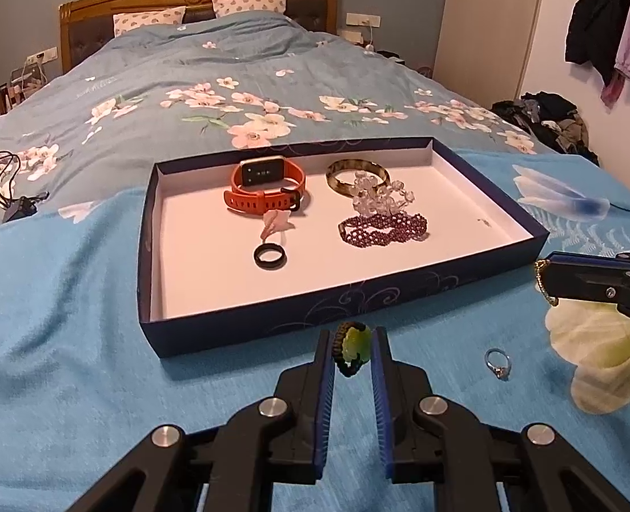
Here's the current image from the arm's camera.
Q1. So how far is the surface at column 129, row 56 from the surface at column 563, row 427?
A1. Roughly 1.769 m in a straight line.

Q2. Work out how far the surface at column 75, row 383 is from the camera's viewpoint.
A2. That's 0.159 m.

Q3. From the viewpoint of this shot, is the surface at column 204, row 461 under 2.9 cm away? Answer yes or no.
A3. no

